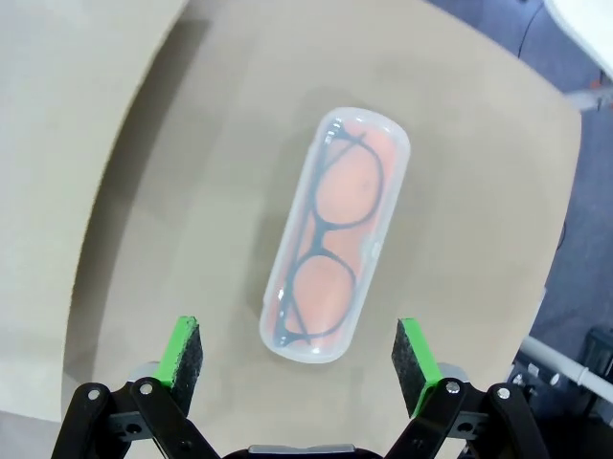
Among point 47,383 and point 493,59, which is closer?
point 47,383

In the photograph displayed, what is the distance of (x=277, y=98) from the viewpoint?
22.3cm

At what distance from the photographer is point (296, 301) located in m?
0.238

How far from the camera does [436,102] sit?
0.774 ft

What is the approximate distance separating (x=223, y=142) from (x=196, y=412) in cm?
20.6

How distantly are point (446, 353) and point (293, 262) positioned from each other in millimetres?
148

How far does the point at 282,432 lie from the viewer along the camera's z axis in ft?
0.819

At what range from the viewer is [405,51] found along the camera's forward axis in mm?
230

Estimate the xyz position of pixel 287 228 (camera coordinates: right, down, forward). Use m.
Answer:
(-0.013, -0.006, 0.232)

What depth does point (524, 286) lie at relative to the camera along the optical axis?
0.260 m

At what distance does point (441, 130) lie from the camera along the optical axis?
238mm

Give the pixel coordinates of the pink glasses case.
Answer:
(330, 239)

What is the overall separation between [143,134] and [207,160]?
0.168 feet

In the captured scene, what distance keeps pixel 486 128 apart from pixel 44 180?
1.015 feet

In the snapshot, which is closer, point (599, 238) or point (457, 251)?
point (457, 251)

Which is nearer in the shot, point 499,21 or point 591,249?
point 499,21

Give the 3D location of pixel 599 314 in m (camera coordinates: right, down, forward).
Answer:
(1.534, 0.406, 1.323)

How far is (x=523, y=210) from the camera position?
253 mm
